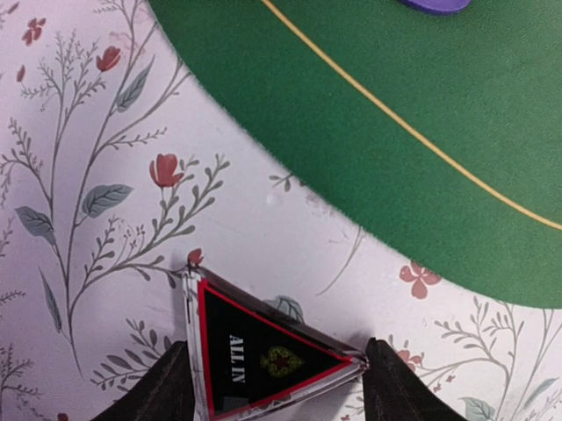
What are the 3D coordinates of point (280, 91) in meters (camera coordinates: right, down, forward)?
(0.001, -0.036, 0.090)

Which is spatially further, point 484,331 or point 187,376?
point 484,331

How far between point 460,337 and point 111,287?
13.3 cm

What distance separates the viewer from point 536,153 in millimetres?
88

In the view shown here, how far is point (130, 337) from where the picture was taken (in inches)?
3.80

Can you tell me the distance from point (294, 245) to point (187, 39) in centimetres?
8.0

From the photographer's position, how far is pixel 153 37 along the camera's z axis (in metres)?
0.092

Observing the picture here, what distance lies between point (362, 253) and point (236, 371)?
5.7cm

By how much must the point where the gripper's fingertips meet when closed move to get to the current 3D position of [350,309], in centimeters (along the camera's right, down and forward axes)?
(2.4, -1.8, 0.0)

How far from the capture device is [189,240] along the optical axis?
0.094m

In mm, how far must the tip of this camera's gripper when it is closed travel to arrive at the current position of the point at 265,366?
7

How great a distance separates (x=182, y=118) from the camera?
9.3 cm

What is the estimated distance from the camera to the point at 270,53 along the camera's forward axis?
90mm

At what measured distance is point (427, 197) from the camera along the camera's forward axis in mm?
90

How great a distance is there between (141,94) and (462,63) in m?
0.117

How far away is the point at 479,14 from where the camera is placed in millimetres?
86

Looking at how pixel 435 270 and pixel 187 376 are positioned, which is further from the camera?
pixel 435 270

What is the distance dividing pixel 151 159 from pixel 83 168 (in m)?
0.030

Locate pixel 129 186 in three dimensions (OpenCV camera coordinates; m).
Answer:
(-0.051, -0.007, 0.094)

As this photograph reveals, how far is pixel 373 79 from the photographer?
0.292 ft

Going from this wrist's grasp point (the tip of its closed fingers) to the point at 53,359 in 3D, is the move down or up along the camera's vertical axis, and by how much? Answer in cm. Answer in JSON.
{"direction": "down", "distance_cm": 1.9}

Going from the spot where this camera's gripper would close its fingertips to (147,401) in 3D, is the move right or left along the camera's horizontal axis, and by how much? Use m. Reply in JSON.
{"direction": "left", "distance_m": 0.032}

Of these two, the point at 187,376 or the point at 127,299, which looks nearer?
the point at 187,376

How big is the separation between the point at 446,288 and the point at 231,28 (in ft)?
0.387

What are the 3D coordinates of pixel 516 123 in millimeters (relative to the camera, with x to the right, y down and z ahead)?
(93, -32, 88)
